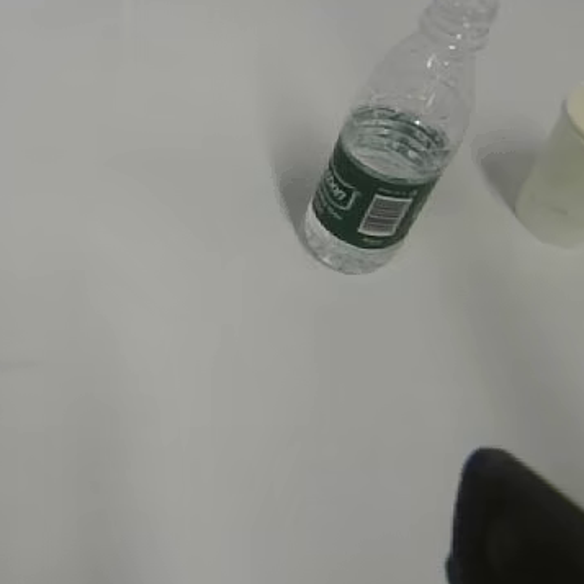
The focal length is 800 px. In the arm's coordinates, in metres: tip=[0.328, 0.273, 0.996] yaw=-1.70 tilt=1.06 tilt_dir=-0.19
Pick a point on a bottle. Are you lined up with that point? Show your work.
Bottle: pixel (385, 167)
Where the gripper would land if it went straight down: below the picture
Error right in the picture ≈ 0.103 m
Error up in the picture ≈ 0.241 m
Picture right, in the arm's axes = (cos(yaw), sin(yaw)) = (cos(-1.70), sin(-1.70)) = (-0.129, -0.992)
Picture up, in the arm's axes = (-sin(yaw), cos(yaw)) = (0.992, -0.129)
Move = error right × picture right + error up × picture up = 0.103 × (-0.129, -0.992) + 0.241 × (0.992, -0.129) = (0.226, -0.133) m
Target = tip + move = (0.328, 0.273) + (0.226, -0.133) = (0.554, 0.140) m
Length of the move = √(0.226² + (-0.133)²) = 0.262 m
Lined up (within 0.02 m)? 0.262 ≥ 0.02, so no
